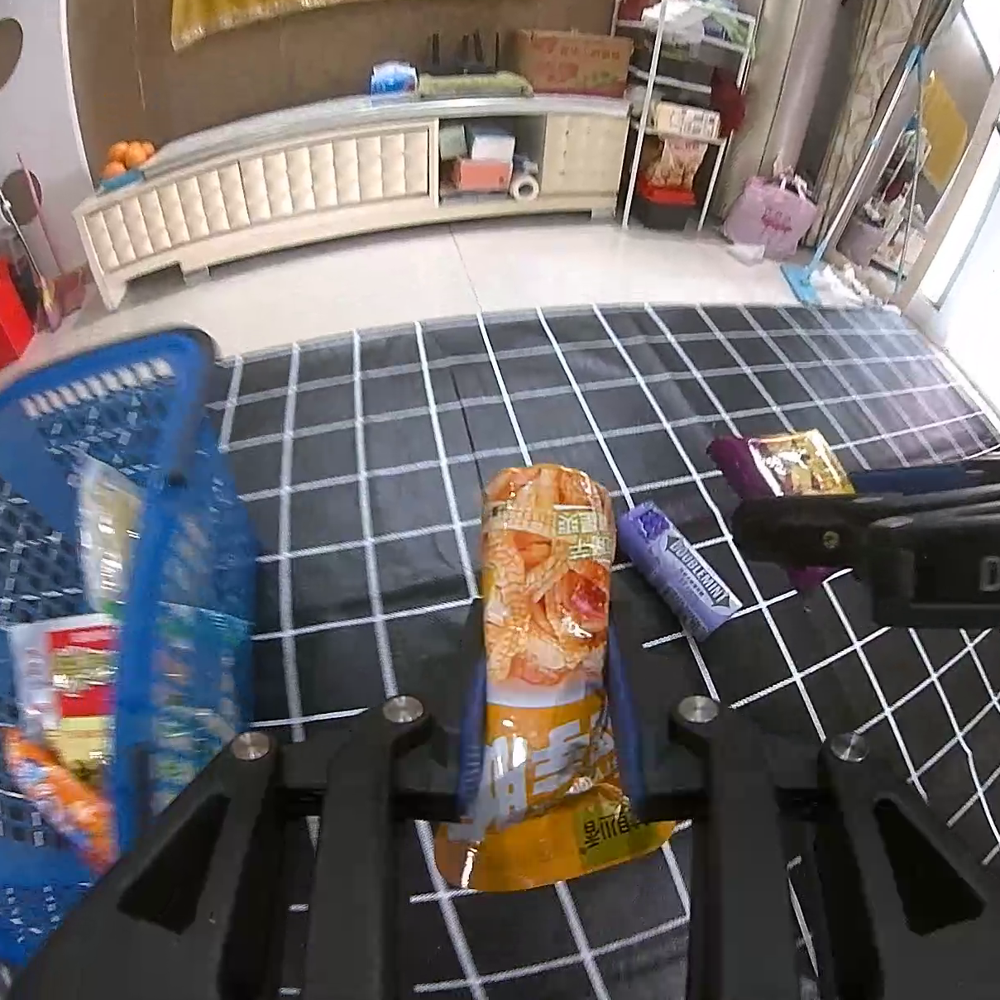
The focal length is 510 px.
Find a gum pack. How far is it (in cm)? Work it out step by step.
Location: (676, 571)
Opposite edges: (653, 587), (696, 551)
Size in the image = √((696 − 653)² + (587 − 551)²) = 56 px
True size ≈ 2.9 cm
Depth = focal length × true size ÷ size in the image = 510 × 2.9 ÷ 56 = 26.4 cm
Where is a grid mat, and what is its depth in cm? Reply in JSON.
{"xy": [391, 454], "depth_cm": 31.0}
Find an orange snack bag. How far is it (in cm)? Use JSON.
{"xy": [547, 595], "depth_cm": 10.3}
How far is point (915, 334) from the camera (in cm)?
49.9
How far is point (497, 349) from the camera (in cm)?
38.1
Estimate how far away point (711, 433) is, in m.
0.35
